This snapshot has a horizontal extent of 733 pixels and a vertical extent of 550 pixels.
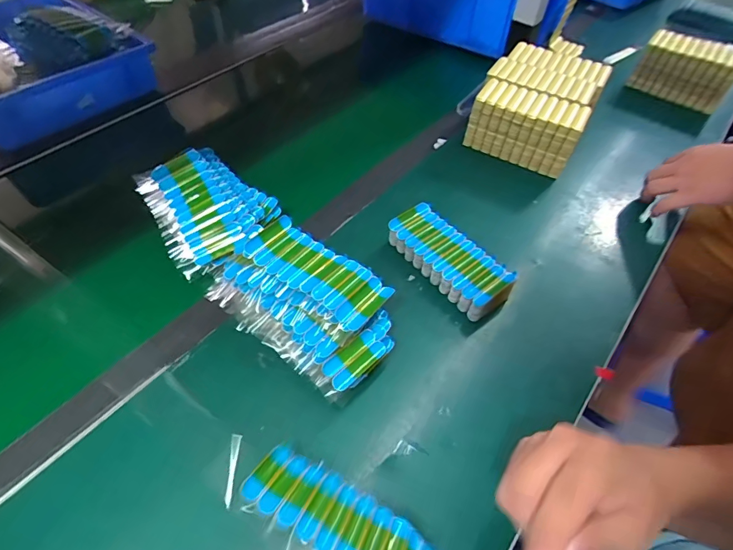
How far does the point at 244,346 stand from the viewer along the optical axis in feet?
1.486

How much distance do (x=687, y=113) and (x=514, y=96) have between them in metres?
0.382

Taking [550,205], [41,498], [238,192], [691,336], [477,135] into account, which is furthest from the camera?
[691,336]

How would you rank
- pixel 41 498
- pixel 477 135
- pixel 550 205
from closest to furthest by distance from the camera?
pixel 41 498 → pixel 550 205 → pixel 477 135

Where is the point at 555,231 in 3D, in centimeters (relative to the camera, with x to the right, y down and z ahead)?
(26.6, -6.1, 59.4)

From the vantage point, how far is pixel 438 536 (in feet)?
1.170

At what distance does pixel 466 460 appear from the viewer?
0.389 meters

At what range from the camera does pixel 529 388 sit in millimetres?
446

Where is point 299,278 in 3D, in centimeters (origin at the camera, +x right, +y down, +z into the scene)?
(-6.6, 0.3, 41.4)

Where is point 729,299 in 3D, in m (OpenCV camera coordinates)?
(0.602, 0.040, 0.701)

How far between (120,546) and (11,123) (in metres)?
0.627

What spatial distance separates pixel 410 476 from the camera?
15.02 inches

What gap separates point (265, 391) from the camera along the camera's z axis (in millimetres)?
426

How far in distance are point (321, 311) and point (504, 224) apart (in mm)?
342

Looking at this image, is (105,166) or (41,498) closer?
(41,498)

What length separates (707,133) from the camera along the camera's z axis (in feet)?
2.521

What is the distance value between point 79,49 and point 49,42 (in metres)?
0.049

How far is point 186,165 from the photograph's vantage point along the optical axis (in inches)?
20.76

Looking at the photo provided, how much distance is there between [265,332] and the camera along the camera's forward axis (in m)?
0.417

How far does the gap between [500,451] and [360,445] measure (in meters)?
0.130

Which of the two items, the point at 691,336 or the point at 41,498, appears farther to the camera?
the point at 691,336

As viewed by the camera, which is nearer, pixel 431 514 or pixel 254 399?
pixel 431 514

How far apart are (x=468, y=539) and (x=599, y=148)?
774 mm
